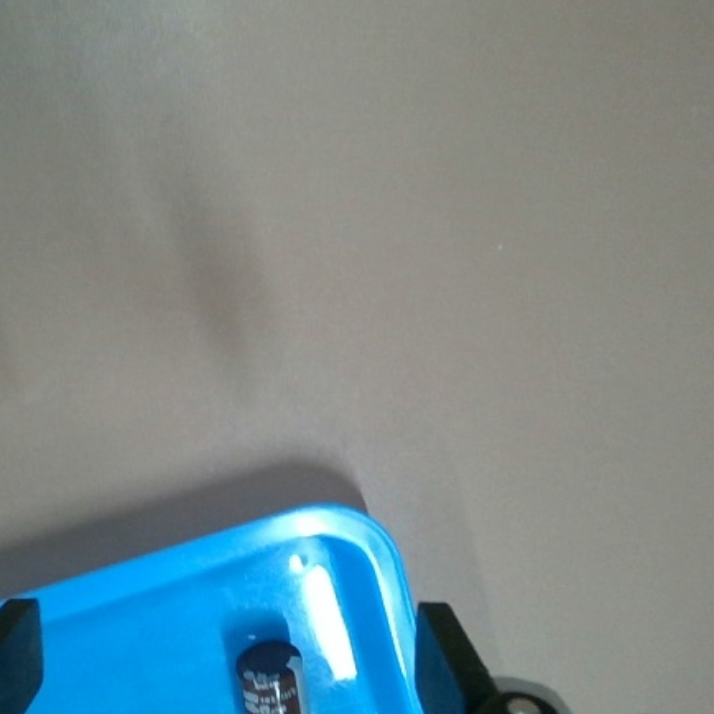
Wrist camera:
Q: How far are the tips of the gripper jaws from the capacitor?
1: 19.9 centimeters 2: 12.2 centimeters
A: 2: 12.2 centimeters
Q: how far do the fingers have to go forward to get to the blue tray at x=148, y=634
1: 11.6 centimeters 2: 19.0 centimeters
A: 1: 11.6 centimeters
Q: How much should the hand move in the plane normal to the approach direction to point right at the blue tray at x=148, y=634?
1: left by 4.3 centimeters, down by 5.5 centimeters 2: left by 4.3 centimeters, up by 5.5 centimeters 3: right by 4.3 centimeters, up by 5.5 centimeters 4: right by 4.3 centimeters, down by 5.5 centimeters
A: 1: left by 4.3 centimeters, down by 5.5 centimeters
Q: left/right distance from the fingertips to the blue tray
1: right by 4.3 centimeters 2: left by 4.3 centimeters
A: 2: left by 4.3 centimeters
